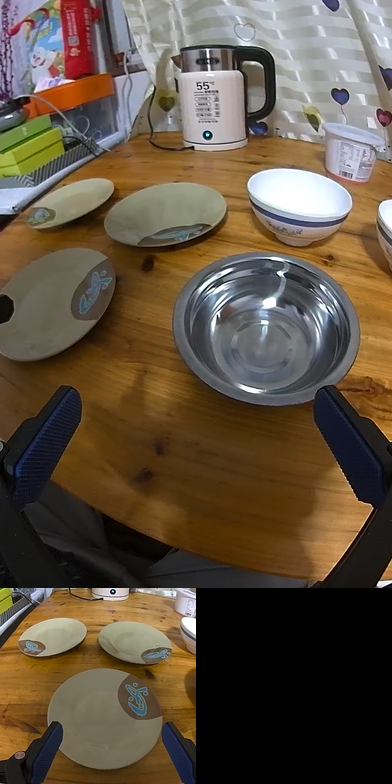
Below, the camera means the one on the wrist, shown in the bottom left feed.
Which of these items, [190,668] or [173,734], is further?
[190,668]

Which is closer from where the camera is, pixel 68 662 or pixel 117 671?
pixel 117 671

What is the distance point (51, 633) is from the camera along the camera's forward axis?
317mm

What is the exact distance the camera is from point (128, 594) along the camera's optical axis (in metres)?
0.508

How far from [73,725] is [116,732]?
0.055 meters

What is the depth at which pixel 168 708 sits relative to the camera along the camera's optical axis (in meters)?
0.208

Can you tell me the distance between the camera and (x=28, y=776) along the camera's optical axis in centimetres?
6.1

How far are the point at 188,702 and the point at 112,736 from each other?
13.8 cm

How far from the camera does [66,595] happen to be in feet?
1.762

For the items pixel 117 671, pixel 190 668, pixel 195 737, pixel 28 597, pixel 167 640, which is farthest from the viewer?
pixel 28 597

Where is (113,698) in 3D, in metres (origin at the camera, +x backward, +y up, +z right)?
(-0.217, -0.018, 0.022)

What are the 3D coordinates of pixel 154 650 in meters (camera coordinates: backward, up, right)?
(-0.279, 0.070, 0.110)

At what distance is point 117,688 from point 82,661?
8.8cm

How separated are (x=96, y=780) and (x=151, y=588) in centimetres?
75.6

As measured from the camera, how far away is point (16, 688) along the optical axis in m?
0.233

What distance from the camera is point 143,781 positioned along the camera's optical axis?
14.6 centimetres

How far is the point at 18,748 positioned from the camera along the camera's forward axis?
0.558 ft

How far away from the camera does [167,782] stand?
0.142 m

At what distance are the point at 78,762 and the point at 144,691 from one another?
0.135 meters

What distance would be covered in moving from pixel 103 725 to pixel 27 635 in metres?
0.258

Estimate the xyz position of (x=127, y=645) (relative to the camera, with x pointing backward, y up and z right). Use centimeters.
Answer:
(-29.0, 8.1, 5.8)

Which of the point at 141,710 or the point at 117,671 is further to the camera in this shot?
the point at 117,671

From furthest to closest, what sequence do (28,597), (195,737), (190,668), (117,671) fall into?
(28,597) → (190,668) → (117,671) → (195,737)
